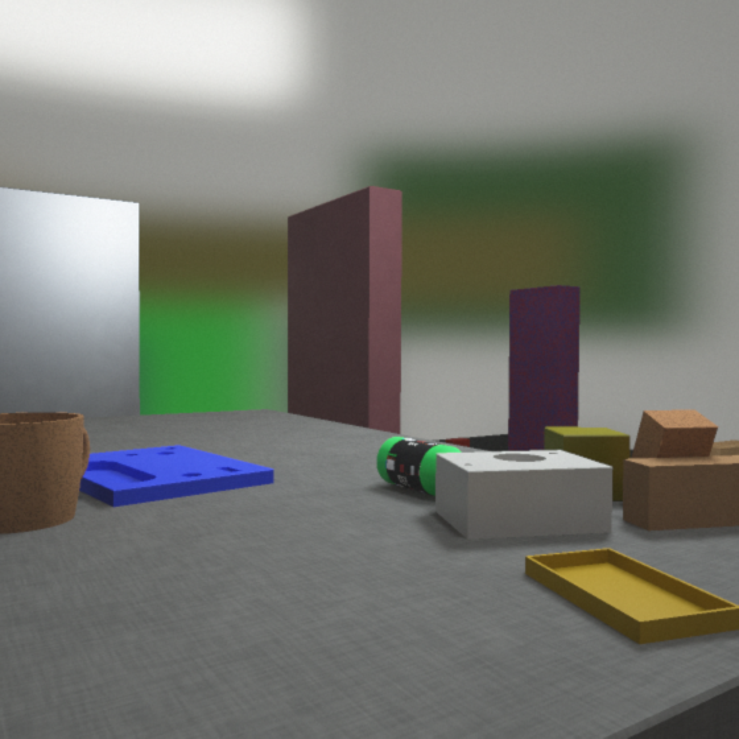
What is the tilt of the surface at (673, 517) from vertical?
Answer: ~0°
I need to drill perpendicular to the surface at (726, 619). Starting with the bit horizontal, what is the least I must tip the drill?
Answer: ~0°
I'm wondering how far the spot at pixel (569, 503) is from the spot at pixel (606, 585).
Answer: ~10.6 cm
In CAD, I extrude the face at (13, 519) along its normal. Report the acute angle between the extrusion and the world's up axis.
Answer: ~80°
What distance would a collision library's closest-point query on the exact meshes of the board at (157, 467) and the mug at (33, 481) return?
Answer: ~1.4 cm
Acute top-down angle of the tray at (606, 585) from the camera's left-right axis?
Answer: ~73°
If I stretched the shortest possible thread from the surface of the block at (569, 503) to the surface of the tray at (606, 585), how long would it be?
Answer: ~6.4 cm
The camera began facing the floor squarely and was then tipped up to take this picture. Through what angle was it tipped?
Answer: ~88°
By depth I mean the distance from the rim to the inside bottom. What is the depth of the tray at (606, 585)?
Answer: ~0.8 cm
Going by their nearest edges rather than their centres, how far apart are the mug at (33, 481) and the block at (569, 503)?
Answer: ~26.4 cm
